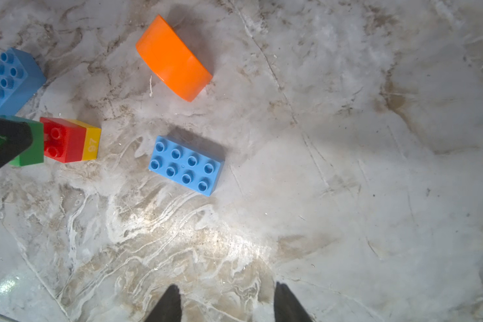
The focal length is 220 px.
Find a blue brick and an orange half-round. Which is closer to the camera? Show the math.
Blue brick: pixel (14, 80), depth ≈ 22.0 cm
Orange half-round: pixel (165, 54), depth ≈ 17.1 cm
Depths: 17.1 < 22.0
Closer to the camera: orange half-round
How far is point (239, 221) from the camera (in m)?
0.22
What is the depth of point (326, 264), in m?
0.21
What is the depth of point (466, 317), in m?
0.19
